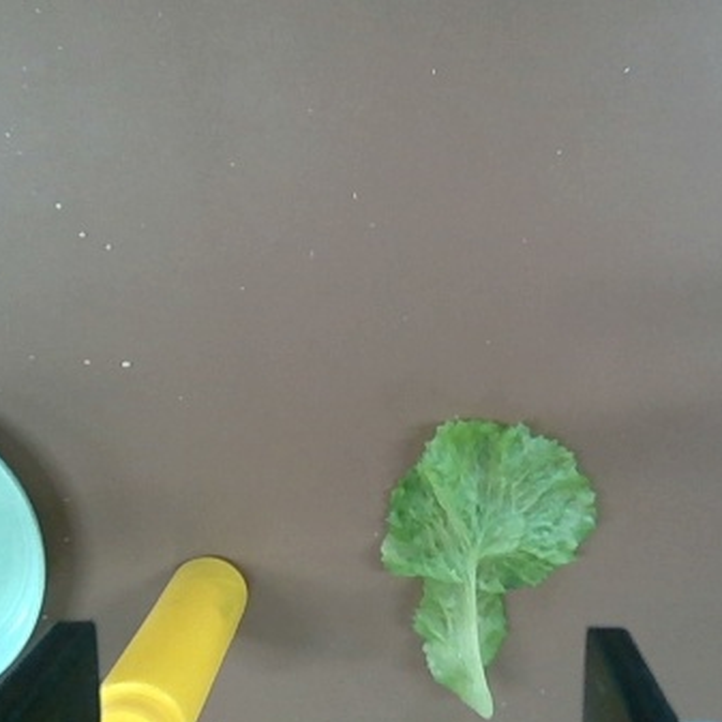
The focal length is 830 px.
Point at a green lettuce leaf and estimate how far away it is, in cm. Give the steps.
Location: (491, 510)
Edges: (422, 638), (533, 435)
Apparent size = √((533 − 422)² + (638 − 435)²) = 231 px
Real size ≈ 13.7 cm
Distance = focal length × real size ÷ apparent size = 830 × 13.7 ÷ 231 = 49.2 cm
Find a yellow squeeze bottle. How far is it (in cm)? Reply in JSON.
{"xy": [153, 695], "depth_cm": 36.3}
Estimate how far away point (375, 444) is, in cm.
48.2
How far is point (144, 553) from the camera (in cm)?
49.9
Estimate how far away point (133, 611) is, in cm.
50.7
